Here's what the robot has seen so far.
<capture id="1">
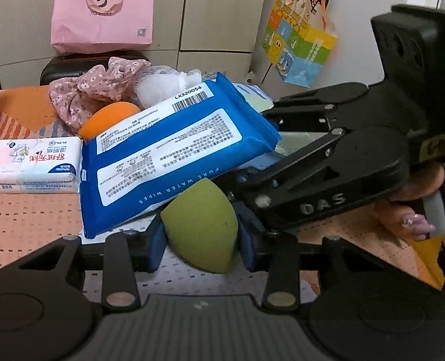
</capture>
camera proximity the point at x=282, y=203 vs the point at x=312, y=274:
The point at x=282, y=203
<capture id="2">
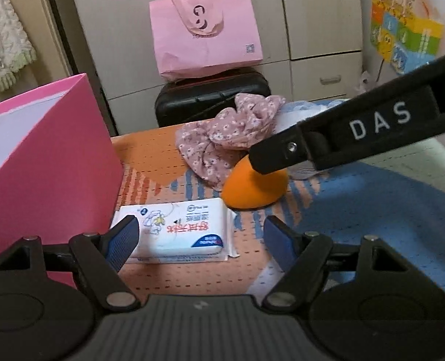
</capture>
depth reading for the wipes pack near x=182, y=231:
17 centimetres
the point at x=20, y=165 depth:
11 centimetres
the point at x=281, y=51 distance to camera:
90 centimetres
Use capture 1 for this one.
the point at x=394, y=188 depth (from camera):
11 centimetres
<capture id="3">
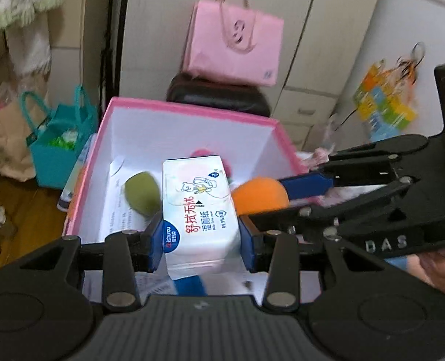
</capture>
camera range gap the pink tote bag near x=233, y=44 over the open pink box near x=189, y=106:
53 centimetres
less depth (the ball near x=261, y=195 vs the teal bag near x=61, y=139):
The ball
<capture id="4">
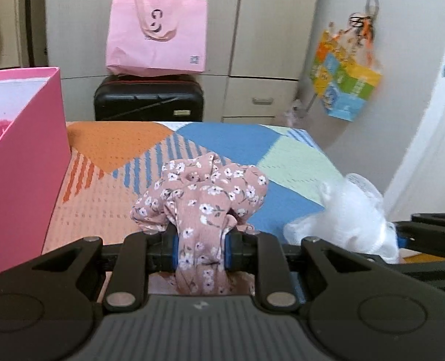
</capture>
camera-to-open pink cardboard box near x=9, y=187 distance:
13 centimetres
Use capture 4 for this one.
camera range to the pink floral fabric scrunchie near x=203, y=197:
13 centimetres
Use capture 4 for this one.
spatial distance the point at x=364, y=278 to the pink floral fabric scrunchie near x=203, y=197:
8 centimetres
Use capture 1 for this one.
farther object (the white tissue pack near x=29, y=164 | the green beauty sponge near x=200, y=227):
The white tissue pack
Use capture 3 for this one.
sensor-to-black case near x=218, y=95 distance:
88 centimetres
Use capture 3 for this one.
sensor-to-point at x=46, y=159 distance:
76 centimetres
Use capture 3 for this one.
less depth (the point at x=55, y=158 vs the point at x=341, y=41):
The point at x=55, y=158
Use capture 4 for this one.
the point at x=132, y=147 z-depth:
32 centimetres
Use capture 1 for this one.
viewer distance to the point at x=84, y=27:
63 centimetres
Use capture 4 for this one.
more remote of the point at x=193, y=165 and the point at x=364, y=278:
The point at x=193, y=165
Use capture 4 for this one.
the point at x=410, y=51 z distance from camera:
56 centimetres
